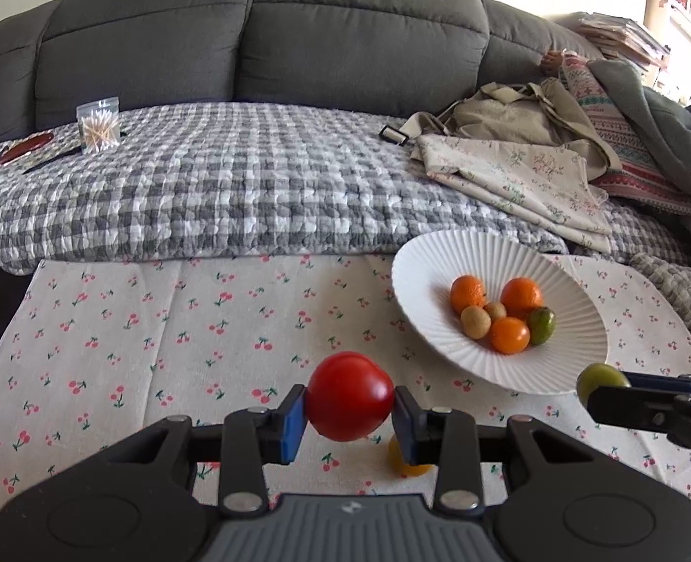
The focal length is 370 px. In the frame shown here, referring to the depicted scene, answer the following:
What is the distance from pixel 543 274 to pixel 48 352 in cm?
49.6

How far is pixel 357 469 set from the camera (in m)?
0.21

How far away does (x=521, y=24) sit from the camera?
77.7cm

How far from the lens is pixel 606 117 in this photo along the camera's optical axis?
564mm

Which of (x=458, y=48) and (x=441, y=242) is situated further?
(x=458, y=48)

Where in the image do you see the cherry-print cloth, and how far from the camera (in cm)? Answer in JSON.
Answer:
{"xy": [157, 320], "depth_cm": 29.2}

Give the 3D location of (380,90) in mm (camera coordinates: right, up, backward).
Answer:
(78, 431, -750)

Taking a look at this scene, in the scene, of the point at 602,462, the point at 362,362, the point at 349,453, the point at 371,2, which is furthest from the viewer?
the point at 371,2

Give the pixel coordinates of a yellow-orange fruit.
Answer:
(407, 464)

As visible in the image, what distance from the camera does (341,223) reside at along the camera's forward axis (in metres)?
0.39

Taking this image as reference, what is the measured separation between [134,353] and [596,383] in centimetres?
31.6

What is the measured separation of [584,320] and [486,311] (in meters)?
0.11

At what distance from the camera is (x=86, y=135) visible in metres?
0.43

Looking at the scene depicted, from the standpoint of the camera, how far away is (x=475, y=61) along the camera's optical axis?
2.521ft

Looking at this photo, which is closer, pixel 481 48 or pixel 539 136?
pixel 539 136

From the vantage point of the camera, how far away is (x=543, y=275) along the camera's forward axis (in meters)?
0.36

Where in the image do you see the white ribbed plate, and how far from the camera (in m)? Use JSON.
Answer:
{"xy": [429, 256], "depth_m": 0.358}

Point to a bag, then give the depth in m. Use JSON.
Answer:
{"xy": [518, 117], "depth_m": 0.638}

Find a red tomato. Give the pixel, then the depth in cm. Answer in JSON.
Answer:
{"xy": [350, 397], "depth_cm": 13.2}

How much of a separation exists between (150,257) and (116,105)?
312 mm

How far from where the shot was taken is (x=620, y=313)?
0.36 m

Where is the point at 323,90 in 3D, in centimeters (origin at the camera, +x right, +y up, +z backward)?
(-4.9, 42.6, -74.7)

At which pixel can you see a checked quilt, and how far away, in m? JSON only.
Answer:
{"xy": [232, 182], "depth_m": 0.383}
